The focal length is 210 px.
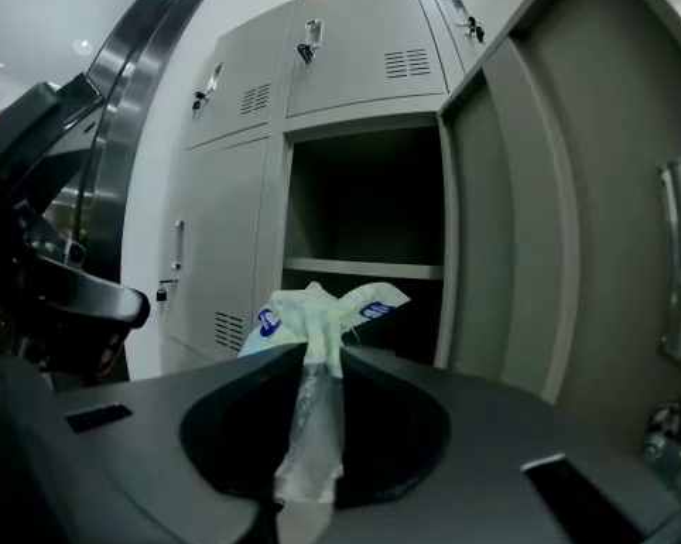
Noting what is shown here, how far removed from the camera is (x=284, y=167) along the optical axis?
0.315m

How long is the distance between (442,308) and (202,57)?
88.2cm

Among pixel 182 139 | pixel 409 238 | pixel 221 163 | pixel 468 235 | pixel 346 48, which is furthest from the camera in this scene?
pixel 409 238

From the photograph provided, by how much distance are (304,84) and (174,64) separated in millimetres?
436

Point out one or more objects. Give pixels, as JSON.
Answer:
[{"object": "packet", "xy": [327, 307]}]

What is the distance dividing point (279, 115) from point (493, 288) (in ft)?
1.321

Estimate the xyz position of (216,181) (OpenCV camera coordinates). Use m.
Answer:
(-0.240, -0.171, 0.350)

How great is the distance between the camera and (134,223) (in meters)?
0.352

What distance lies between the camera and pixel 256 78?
1.040 ft

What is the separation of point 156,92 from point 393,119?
0.569 metres

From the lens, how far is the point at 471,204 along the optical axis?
21.3 cm

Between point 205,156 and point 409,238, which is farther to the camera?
point 409,238

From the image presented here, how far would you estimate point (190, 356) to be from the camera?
1.287ft

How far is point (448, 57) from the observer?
0.211 m

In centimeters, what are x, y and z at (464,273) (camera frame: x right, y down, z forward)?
(14.2, 0.5, 23.1)

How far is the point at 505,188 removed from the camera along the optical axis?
6.10 inches

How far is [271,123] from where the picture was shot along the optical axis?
1.008 feet

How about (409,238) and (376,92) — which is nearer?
(376,92)
